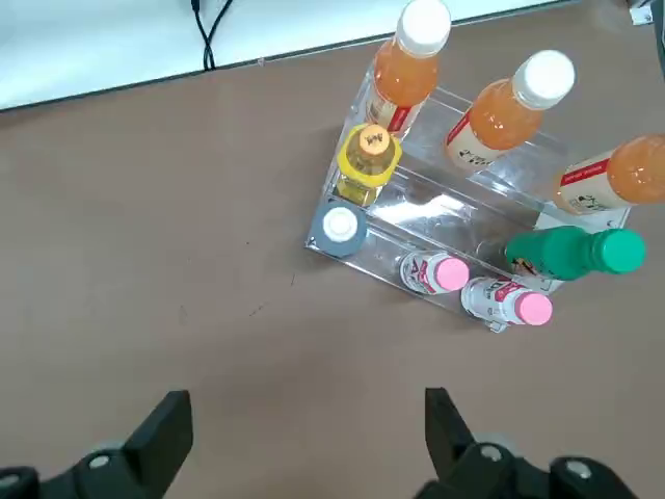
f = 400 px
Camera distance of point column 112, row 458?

9.9 cm

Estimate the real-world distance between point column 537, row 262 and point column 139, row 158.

63.7 cm

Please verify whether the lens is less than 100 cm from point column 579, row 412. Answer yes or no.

yes

